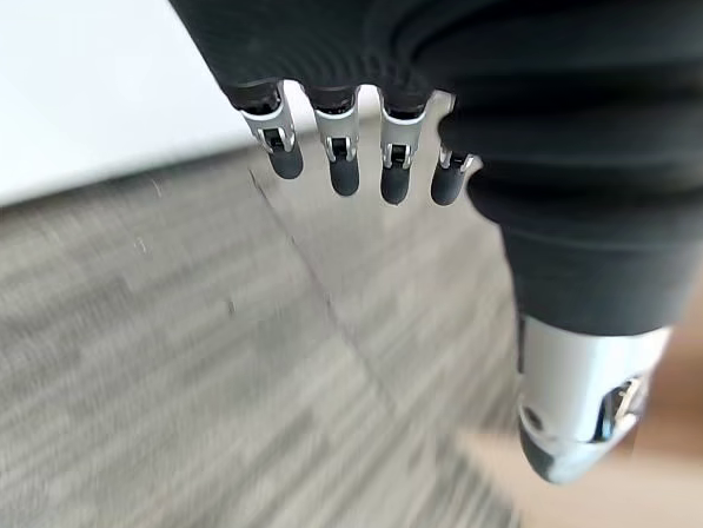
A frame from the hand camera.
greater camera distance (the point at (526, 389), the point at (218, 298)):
the point at (218, 298)
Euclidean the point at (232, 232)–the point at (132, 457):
0.36 m
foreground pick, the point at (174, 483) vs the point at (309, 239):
the point at (174, 483)
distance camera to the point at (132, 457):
0.50 m
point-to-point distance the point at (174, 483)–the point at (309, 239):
0.46 m
